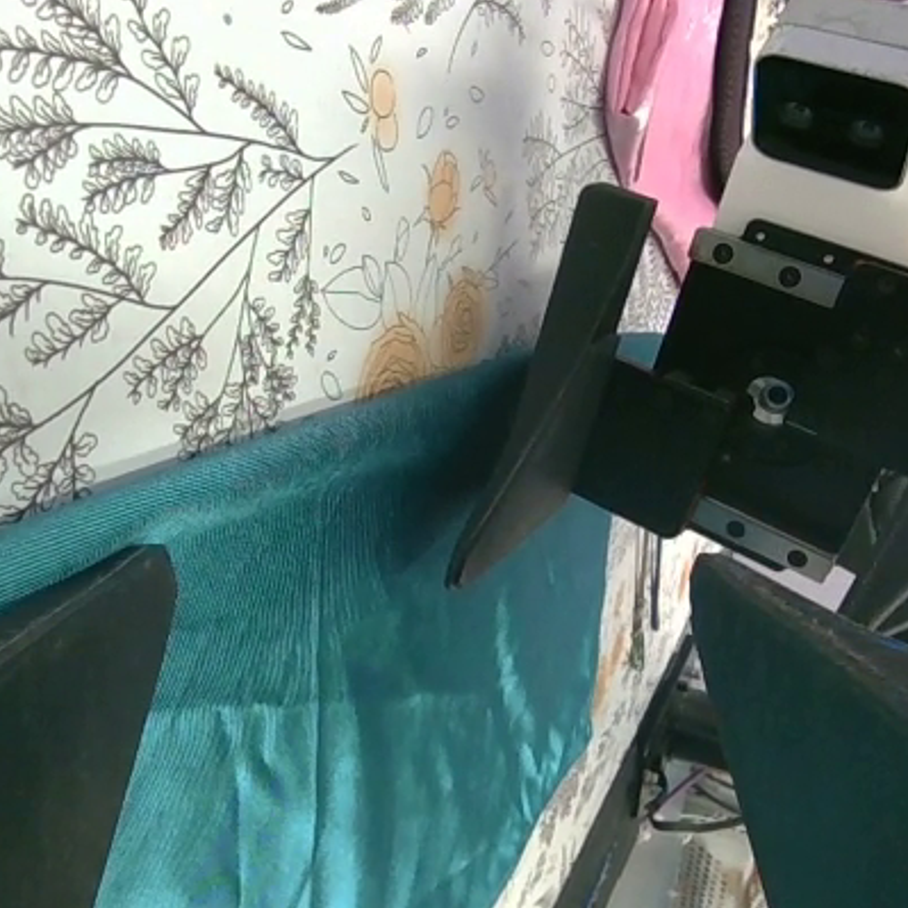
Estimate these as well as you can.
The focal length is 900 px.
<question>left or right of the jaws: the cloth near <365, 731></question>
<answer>left</answer>
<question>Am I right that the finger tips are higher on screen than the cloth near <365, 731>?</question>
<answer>yes</answer>
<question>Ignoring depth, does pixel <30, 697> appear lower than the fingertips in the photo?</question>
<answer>yes</answer>
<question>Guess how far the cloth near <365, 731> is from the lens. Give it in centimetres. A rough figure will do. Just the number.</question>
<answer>24</answer>
